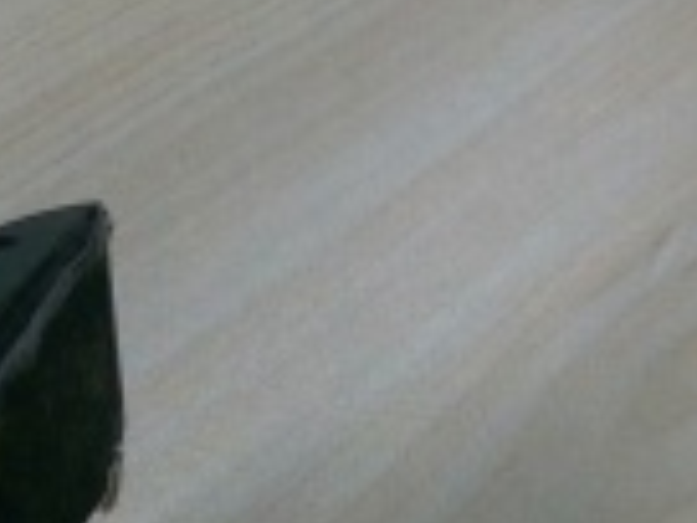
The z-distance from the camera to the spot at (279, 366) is 0.138 m.
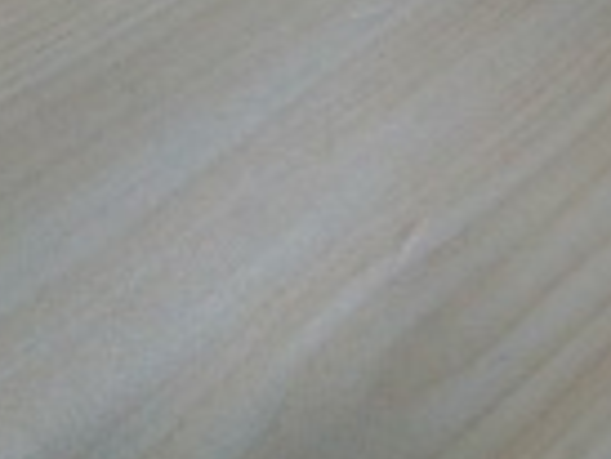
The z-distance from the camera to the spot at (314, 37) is 0.167 m.
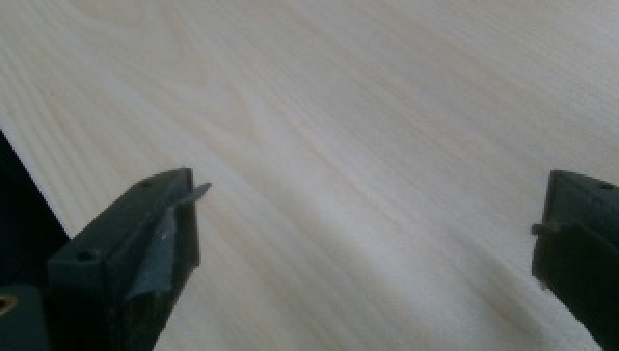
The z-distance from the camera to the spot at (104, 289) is 0.063 m.
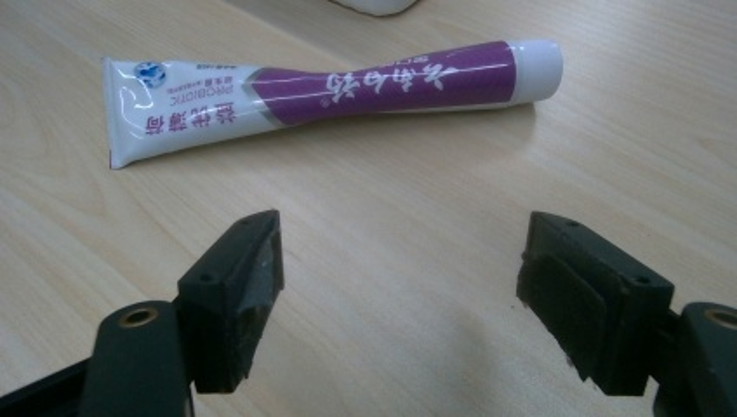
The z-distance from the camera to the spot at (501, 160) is 0.167 m.
